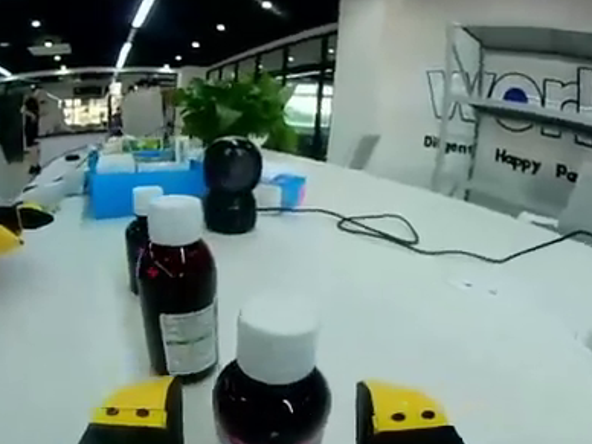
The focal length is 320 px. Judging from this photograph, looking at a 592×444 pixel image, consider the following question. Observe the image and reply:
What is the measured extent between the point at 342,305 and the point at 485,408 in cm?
16.3

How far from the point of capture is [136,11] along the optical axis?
3622 mm

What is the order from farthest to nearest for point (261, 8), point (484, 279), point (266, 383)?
point (261, 8) > point (484, 279) > point (266, 383)

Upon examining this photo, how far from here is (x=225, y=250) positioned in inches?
15.62

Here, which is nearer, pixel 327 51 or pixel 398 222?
pixel 398 222

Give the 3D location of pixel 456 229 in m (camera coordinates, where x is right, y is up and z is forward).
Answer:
(0.323, -0.014, 0.591)

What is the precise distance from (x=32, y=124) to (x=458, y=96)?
6379mm

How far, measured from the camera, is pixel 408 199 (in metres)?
0.83

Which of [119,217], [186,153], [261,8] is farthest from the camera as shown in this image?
[261,8]

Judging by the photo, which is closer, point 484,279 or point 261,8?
point 484,279

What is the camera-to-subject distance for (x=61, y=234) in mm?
389

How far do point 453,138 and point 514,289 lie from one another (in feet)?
8.21

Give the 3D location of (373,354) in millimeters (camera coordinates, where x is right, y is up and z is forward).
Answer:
(60, -101, 228)

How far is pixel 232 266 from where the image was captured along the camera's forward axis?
14.09 inches

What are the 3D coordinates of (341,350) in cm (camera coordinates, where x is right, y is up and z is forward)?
(3.5, -9.7, 23.1)

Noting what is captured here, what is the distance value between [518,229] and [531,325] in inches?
19.40

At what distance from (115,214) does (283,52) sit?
5.31 meters

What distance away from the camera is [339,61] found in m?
3.34

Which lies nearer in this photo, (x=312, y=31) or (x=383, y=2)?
(x=383, y=2)

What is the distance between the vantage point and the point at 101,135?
3.97 metres

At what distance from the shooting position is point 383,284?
1.130 feet

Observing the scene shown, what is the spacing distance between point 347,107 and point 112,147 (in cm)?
298.8

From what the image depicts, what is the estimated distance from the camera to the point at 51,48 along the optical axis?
4.11 m
